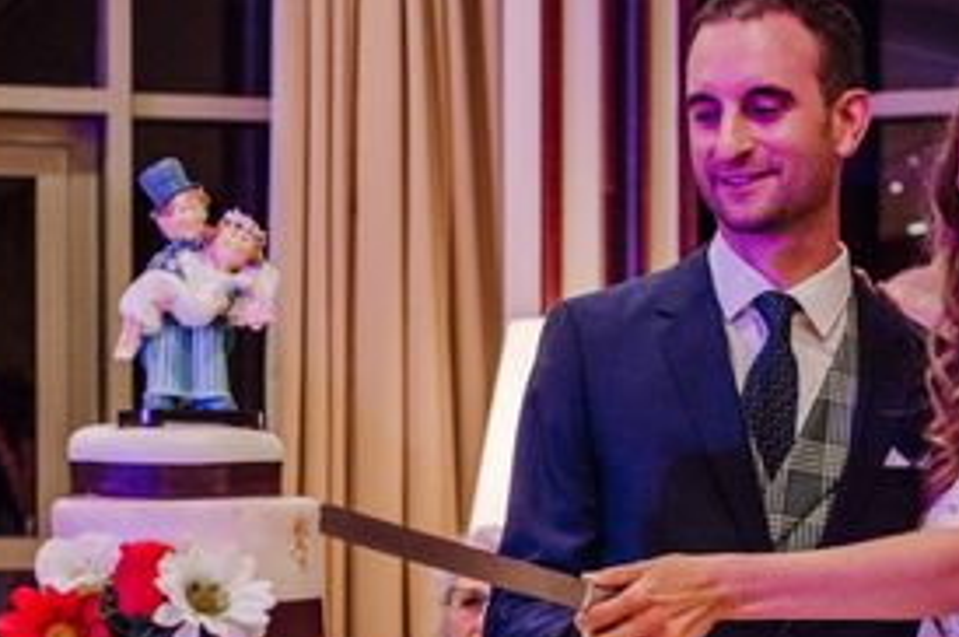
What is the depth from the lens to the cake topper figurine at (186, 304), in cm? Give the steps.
Opposite edges: (181, 160), (142, 418)
True size parallel to the image plane ≈ 19.8 cm
Size in pixels = sqrt((181 - 142)^2 + (418 - 160)^2) = 261 px
Focal length ≈ 2790 px
Distance = focal length * true size / size in pixels = 2790 * 19.8 / 261 = 211.7 cm
